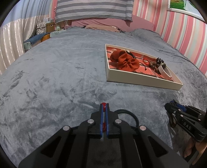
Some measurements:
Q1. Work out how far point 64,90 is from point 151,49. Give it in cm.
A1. Approximately 88.6 cm.

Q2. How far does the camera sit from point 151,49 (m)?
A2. Maybe 0.682 m.

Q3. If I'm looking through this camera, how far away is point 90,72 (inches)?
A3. Depth: 8.5 in.

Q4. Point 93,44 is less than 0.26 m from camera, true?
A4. no

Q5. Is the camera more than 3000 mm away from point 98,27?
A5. no

